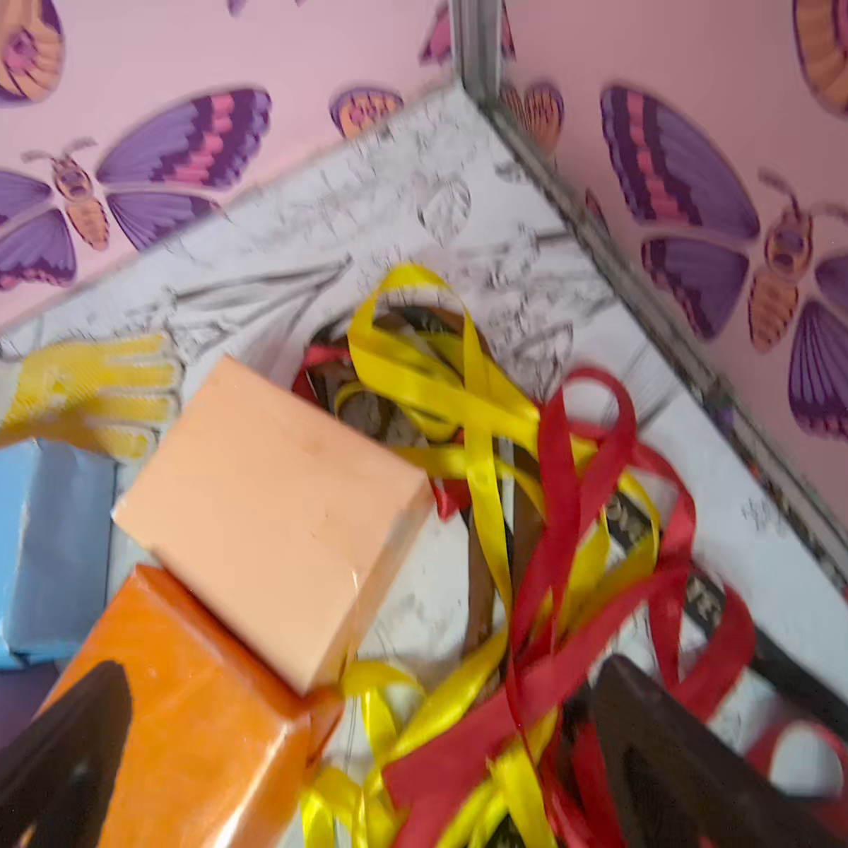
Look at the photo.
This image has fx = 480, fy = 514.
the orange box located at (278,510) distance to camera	28.5 cm.
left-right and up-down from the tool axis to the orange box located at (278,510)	Left by 5.0 cm, down by 8.7 cm.
